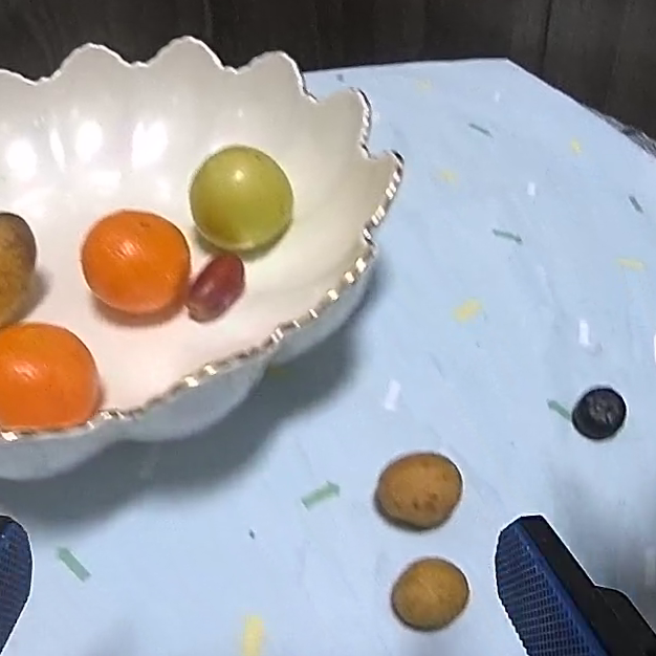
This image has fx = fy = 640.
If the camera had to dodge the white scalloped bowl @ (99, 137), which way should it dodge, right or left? Right
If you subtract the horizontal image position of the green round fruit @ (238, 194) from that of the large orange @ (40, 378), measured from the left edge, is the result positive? No
